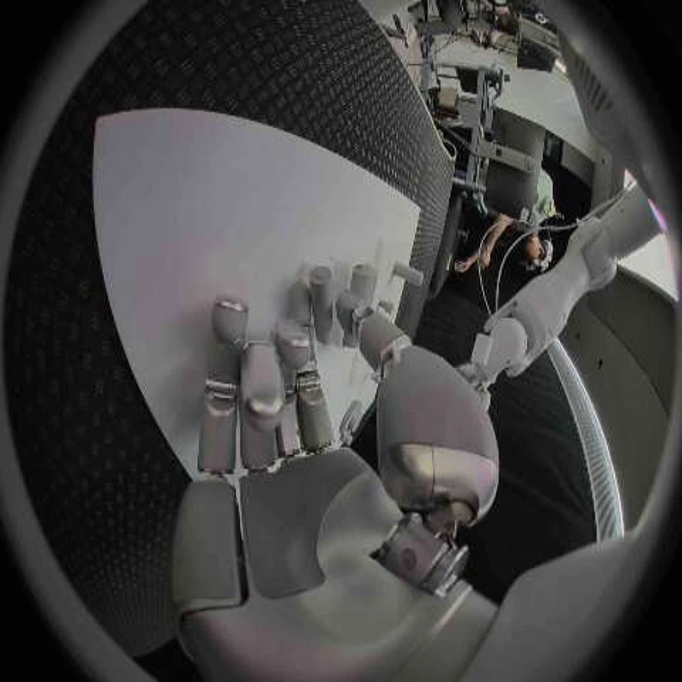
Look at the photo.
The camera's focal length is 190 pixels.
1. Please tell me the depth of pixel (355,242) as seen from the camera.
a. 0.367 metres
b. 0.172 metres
b
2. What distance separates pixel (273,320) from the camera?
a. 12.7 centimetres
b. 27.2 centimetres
a
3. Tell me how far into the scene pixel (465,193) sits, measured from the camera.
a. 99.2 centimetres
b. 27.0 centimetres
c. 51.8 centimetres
a
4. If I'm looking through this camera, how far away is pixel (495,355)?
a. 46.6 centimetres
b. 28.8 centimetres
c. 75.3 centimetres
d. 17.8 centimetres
b
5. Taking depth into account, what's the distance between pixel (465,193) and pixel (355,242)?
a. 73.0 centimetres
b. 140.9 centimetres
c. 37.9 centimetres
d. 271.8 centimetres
b
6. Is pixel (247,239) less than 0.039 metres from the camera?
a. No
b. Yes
a
